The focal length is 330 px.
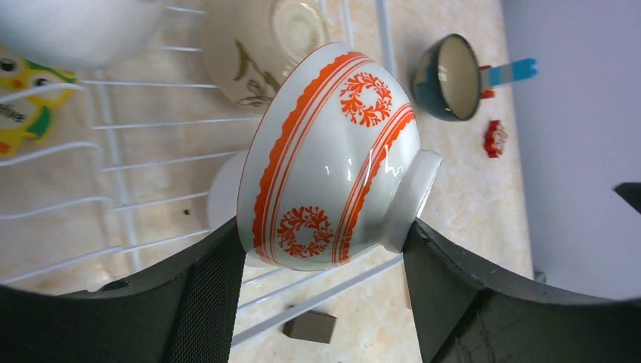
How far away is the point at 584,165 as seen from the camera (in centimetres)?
73.1

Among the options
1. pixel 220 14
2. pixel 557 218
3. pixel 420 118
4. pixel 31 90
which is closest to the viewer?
pixel 31 90

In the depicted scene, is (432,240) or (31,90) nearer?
(432,240)

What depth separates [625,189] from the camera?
1.174 feet

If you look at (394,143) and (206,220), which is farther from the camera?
(206,220)

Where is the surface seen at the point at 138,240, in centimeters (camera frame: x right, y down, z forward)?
(-15.1, 4.8, 26.2)

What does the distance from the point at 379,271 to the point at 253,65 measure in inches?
12.46

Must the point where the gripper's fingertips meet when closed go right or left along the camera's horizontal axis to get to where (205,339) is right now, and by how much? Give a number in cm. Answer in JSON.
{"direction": "left", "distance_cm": 3.5}

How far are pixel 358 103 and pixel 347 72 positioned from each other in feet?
0.05

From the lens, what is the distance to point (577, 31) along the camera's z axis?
2.241 ft

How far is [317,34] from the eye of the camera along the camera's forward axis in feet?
0.90

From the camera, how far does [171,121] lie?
279 millimetres

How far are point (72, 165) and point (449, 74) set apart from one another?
489 mm

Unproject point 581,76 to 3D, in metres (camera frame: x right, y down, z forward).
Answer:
(0.551, -0.227, 0.695)

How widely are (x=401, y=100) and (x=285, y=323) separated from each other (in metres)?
0.29

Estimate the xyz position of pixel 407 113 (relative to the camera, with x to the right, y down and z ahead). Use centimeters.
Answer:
(3.3, -2.7, 13.2)

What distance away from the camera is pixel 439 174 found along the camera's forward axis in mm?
546

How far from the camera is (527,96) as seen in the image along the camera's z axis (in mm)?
781

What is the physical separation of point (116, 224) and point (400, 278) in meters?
0.37

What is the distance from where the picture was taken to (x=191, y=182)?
29.0 centimetres

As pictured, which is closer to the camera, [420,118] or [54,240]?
[54,240]

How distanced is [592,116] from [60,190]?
91.0cm

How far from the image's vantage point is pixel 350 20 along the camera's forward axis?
1.379ft

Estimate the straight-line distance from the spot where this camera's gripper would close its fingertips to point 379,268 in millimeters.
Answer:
321

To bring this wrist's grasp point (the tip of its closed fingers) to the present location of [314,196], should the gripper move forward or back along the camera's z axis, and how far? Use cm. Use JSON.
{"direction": "back", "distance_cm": 3.5}

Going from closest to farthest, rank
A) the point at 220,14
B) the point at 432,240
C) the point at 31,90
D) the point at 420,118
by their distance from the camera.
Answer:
the point at 432,240 < the point at 31,90 < the point at 220,14 < the point at 420,118

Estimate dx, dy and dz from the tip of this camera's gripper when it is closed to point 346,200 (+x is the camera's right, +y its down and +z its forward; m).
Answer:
(0.007, -0.012, -0.033)
